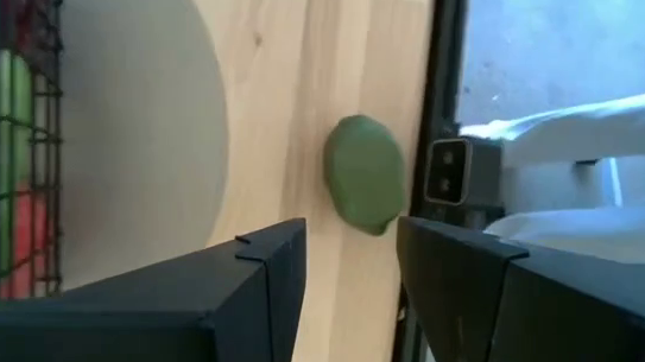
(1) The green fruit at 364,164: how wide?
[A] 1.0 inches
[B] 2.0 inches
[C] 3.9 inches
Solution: B
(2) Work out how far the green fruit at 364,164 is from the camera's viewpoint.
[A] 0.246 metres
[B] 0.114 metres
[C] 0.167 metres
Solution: A
